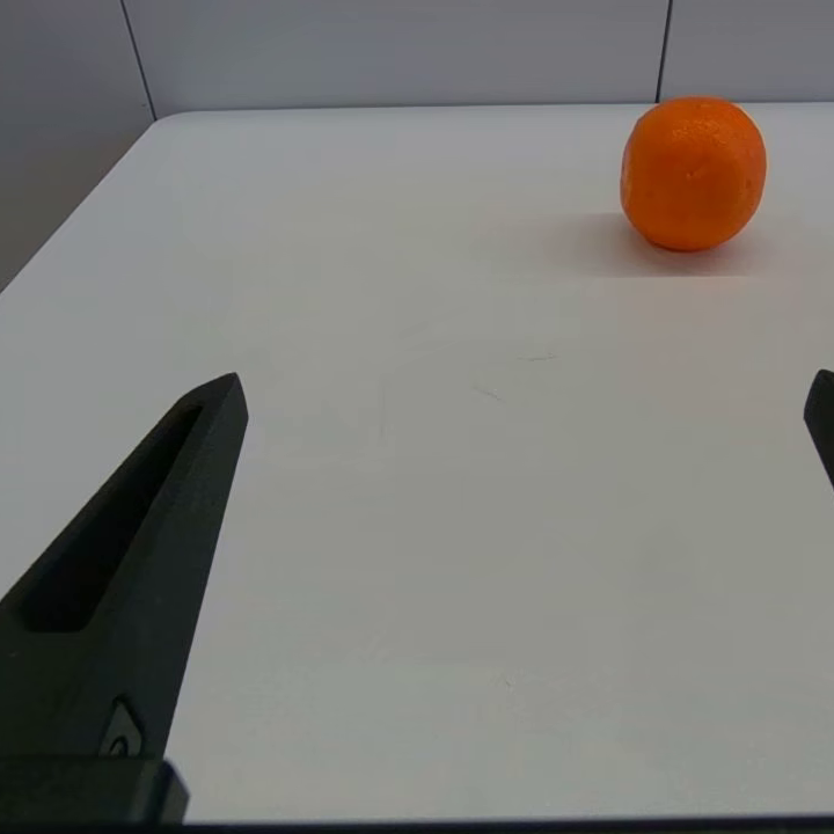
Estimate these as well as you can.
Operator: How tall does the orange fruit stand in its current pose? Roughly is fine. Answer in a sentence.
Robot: Its top is 7 cm up.
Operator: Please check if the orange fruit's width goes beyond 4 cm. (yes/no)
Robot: yes
